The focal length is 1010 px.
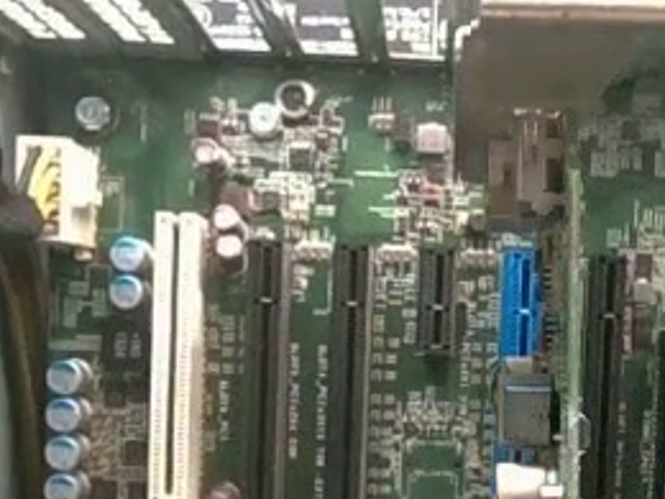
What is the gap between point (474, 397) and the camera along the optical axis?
0.806ft

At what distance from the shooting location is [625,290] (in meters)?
0.236

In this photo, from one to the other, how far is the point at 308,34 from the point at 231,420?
0.304ft

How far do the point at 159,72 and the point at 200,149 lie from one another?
0.025m

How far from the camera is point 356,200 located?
25.3 cm

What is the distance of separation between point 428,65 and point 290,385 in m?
0.084

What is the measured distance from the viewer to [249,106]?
25.8cm

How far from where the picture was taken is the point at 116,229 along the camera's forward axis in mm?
257

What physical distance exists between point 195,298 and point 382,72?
0.234ft

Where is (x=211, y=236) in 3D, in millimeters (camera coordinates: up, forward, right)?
(2, 253, -29)

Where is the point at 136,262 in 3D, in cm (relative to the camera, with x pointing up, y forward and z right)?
(-0.4, 25.0, -4.6)

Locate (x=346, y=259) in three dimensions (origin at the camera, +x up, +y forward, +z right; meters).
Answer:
(-0.003, 0.244, 0.004)

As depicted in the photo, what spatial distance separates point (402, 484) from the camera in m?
0.245

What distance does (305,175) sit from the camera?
10.04 inches

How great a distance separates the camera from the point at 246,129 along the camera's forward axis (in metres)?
0.258

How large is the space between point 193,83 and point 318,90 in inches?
1.20

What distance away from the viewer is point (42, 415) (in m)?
0.252

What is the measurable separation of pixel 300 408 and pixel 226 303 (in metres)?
0.031
